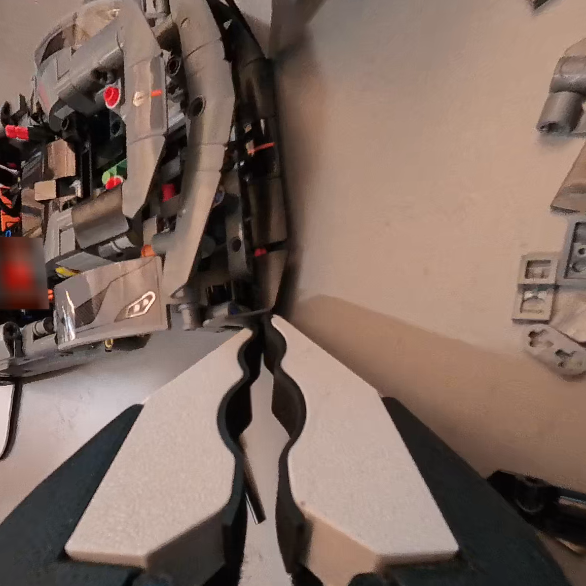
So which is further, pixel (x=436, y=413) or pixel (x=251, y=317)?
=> I'd go with pixel (x=251, y=317).
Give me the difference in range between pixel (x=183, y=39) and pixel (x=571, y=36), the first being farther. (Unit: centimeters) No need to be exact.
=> Just about 3 centimetres.
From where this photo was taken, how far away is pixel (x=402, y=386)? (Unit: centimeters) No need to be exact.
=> Approximately 12 centimetres.
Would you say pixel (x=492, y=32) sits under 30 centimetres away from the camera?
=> Yes
